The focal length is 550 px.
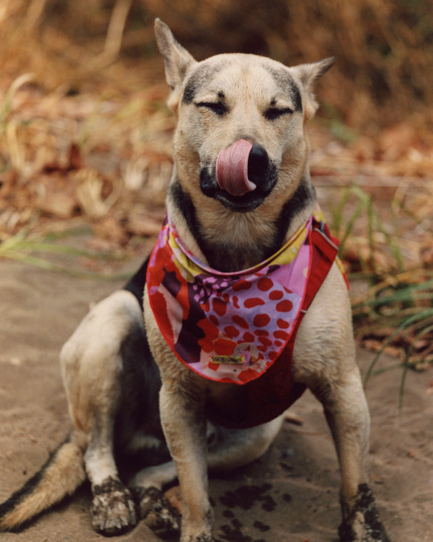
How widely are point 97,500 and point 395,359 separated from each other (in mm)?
2265

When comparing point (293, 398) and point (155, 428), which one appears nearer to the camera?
point (293, 398)

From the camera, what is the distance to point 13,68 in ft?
26.9

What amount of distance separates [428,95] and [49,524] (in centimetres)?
789

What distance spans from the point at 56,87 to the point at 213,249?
22.9ft

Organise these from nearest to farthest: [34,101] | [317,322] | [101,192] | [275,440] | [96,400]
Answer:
[317,322] → [96,400] → [275,440] → [101,192] → [34,101]

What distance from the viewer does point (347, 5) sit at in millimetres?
8031

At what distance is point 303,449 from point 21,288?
2.47m

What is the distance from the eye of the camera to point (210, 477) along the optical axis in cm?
301

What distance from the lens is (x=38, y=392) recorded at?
3.33m

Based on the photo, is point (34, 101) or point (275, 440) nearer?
point (275, 440)

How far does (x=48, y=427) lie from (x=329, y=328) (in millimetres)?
1776

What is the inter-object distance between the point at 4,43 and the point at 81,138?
289 cm

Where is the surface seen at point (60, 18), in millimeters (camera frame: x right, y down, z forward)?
(-3113, -5044, 10930)

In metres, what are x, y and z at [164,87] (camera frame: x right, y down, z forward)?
(-0.89, -3.14, 9.33)

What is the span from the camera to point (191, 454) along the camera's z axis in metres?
2.39

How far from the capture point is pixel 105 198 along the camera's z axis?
19.8 ft

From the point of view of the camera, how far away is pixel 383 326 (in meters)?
3.88

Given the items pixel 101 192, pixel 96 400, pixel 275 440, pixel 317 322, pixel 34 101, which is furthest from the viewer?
pixel 34 101

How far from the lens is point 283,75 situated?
2.42m

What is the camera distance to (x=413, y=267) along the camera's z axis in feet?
13.3

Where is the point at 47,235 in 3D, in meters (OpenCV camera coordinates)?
(-1.59, -0.34, 5.14)
